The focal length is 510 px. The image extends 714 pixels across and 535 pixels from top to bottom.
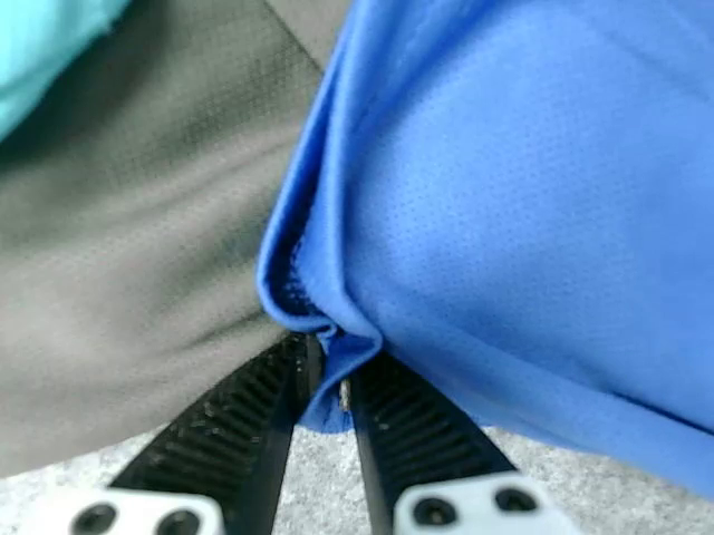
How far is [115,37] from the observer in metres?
0.097

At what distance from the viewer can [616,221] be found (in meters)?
0.109

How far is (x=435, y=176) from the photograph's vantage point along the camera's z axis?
10.3cm

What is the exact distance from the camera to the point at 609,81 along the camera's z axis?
0.099m

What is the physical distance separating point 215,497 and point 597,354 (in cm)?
9.1

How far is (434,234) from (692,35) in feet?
0.205

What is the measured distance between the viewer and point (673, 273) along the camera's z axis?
0.375ft

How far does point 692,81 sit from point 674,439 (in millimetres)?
84

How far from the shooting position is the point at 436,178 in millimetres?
103

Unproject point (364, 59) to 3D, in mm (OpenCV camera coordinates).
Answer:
(3, -36, 92)

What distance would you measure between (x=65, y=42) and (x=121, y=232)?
0.036 metres

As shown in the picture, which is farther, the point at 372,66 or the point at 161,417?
the point at 161,417

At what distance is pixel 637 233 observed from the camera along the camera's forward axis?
11.0cm

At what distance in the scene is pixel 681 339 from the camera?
0.393ft

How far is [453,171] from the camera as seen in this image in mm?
102

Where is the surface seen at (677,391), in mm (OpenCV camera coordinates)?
(81, 32, 123)

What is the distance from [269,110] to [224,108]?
10mm

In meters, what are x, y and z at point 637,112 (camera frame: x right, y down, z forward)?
(0.058, -0.030, 0.102)
